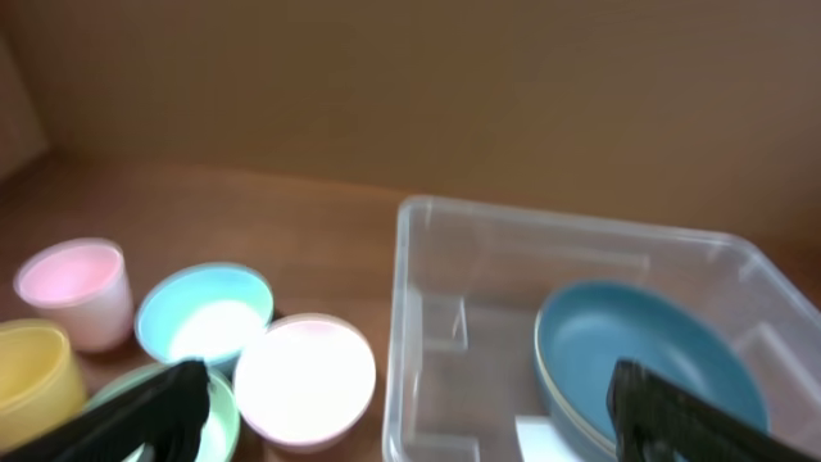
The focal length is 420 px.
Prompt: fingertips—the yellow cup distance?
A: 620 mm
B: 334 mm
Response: B

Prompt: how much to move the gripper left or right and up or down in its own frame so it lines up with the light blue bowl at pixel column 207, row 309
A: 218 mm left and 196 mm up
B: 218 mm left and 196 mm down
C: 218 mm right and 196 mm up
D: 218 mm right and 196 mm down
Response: B

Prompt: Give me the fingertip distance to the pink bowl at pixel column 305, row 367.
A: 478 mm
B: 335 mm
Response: B

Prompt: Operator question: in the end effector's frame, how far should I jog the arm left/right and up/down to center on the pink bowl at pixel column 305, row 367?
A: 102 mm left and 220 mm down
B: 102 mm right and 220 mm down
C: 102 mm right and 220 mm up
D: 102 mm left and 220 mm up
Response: A

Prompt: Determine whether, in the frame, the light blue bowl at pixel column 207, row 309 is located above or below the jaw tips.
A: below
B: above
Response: B

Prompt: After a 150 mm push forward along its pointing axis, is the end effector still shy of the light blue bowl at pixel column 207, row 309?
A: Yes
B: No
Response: A

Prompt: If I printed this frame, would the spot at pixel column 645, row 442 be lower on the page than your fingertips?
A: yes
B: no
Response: A

